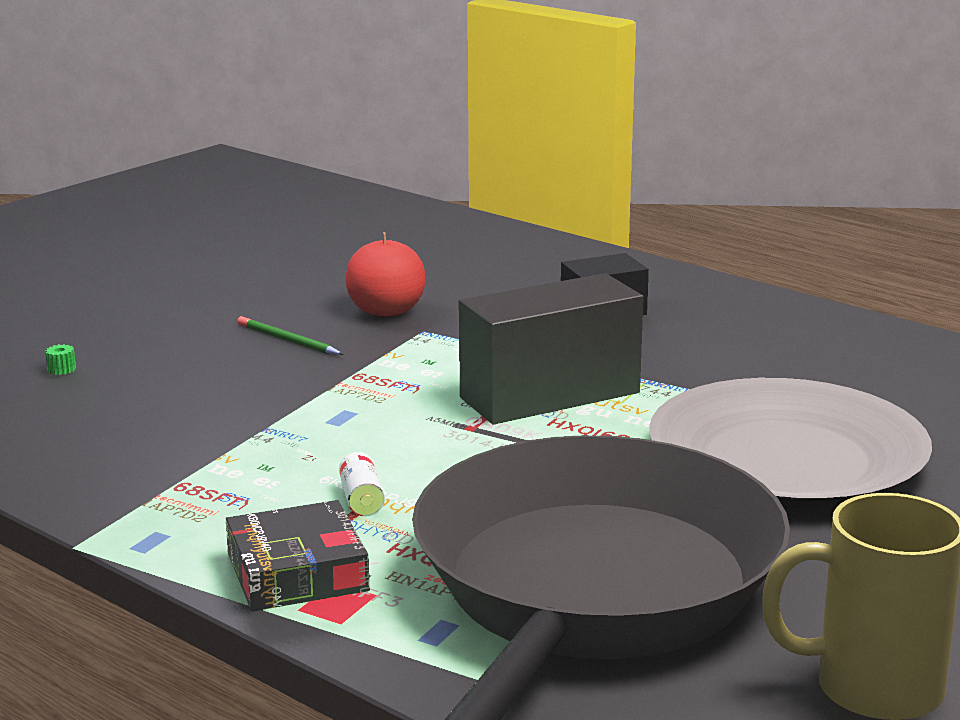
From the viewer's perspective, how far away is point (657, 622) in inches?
38.45

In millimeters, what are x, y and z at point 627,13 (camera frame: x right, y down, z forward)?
(374, -879, 4266)

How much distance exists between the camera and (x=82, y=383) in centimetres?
138.5

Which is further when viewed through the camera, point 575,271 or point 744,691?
point 575,271

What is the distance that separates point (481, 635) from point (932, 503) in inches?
11.04

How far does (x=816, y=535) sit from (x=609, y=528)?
14.1cm

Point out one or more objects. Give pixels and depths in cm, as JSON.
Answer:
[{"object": "box", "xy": [549, 347], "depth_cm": 130.5}, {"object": "gear", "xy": [60, 359], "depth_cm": 139.8}]

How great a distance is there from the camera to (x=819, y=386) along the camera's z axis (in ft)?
4.332

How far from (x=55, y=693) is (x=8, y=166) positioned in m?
2.465

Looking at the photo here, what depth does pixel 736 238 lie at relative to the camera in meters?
4.196

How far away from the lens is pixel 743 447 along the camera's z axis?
4.132ft

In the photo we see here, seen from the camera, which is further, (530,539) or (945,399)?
(945,399)

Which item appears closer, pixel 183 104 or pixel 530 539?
pixel 530 539

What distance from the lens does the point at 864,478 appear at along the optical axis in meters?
1.207

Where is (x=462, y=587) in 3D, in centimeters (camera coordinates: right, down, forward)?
(-1.0, 13.6, 100.6)

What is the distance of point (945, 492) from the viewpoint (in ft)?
3.939

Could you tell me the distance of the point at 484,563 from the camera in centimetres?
110.2

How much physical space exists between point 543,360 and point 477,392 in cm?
5.9
